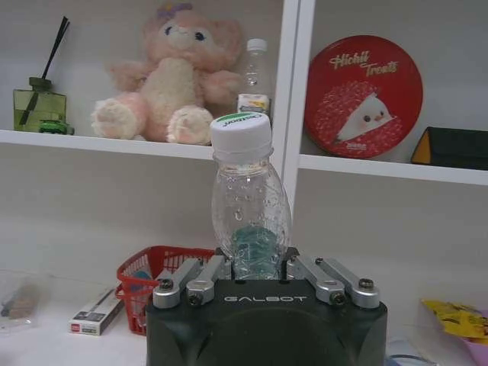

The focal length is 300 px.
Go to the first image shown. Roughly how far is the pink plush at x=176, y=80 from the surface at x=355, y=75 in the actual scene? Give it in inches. 13 inches.
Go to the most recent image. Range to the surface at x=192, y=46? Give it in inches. 21 inches.
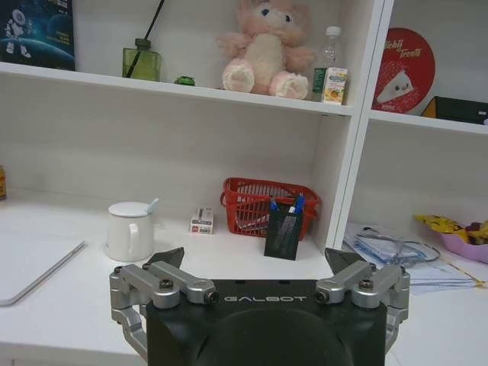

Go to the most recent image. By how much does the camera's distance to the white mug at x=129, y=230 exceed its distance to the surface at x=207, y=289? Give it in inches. 17 inches.
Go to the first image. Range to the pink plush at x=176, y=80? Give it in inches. 21 inches.
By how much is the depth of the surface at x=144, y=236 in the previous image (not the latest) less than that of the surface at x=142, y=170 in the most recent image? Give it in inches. 8 inches.
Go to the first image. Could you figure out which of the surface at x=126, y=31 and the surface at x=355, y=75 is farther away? The surface at x=126, y=31.
